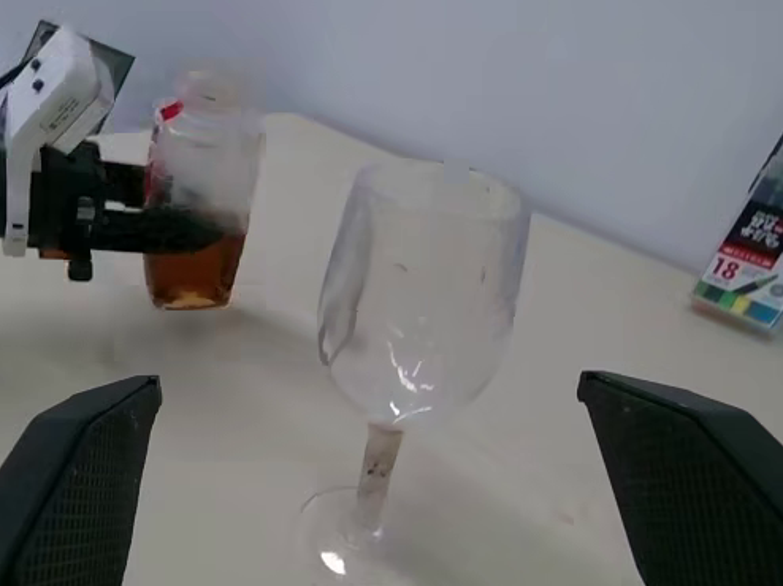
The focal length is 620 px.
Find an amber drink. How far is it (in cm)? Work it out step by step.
Pixel: (192, 271)
Edge pixels: (182, 309), (218, 70)
Size in pixels = √((218 − 182)² + (309 − 70)²) = 242 px
True size ≈ 14.8 cm
Depth = focal length × true size / size in pixels = 620 × 14.8 / 242 = 37.9 cm
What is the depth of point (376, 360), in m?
0.201
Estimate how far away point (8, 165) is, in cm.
29.5
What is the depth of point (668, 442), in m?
0.079
